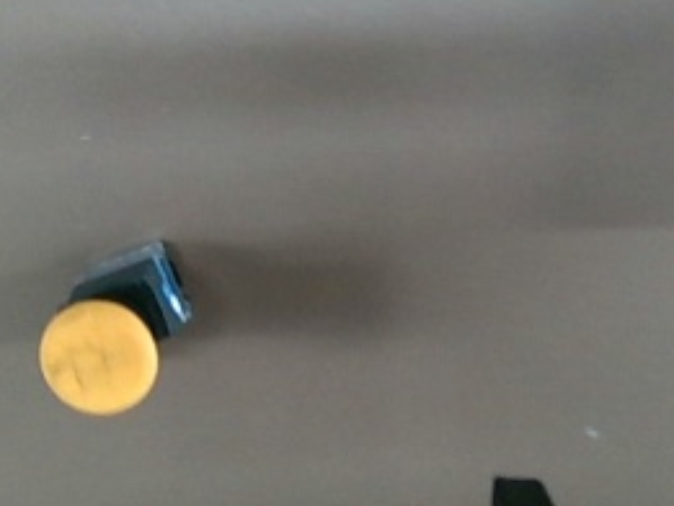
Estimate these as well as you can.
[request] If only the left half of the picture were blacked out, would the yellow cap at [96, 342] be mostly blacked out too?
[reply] yes
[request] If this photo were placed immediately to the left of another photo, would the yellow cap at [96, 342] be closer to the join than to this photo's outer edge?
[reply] no
